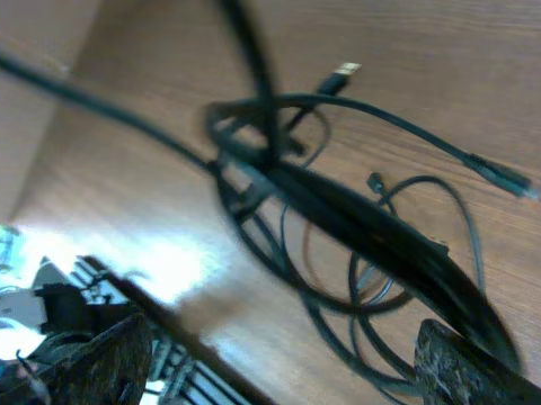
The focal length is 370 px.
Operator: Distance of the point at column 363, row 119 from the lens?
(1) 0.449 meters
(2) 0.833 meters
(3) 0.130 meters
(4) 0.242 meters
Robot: 1
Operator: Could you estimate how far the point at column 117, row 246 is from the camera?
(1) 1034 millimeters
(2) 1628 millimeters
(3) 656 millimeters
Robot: 3
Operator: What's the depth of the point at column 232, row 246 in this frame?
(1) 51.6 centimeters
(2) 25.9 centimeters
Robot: 1
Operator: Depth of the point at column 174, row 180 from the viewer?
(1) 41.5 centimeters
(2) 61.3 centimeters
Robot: 2
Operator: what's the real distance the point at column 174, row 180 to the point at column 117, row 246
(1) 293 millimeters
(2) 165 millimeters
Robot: 2
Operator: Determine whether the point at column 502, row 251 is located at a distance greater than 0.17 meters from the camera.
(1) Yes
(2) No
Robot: 1
